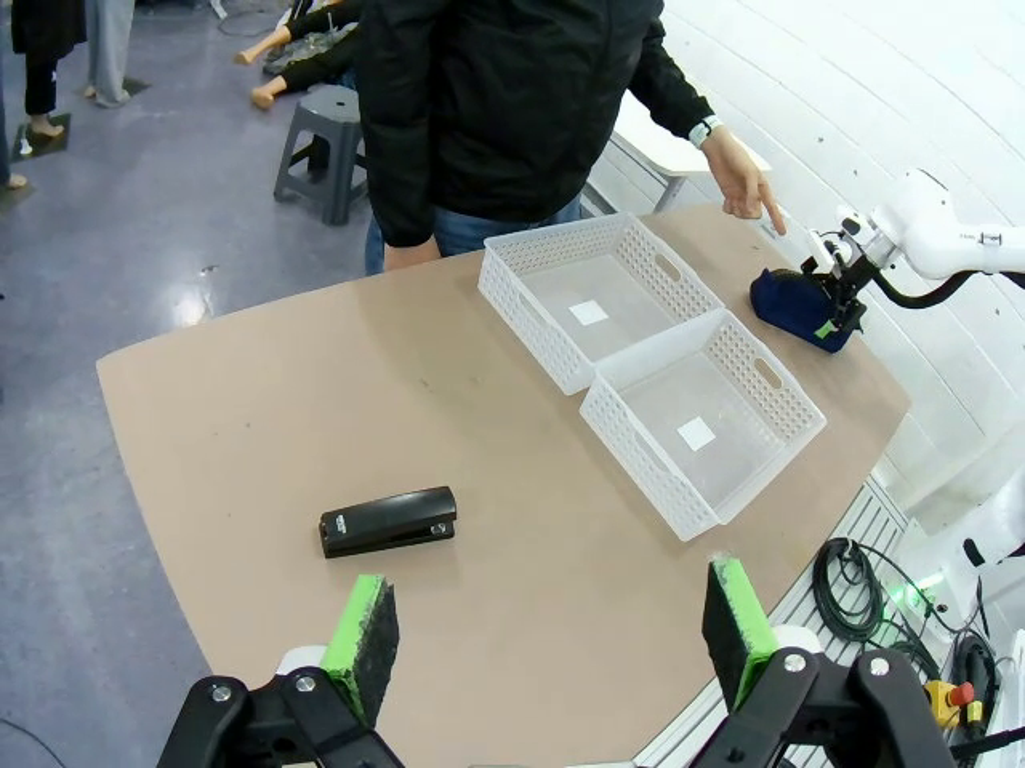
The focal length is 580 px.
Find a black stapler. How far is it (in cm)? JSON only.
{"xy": [389, 520], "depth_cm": 46.6}
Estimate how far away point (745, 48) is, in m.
1.684
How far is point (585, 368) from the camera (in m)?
0.628
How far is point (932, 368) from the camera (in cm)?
167.2
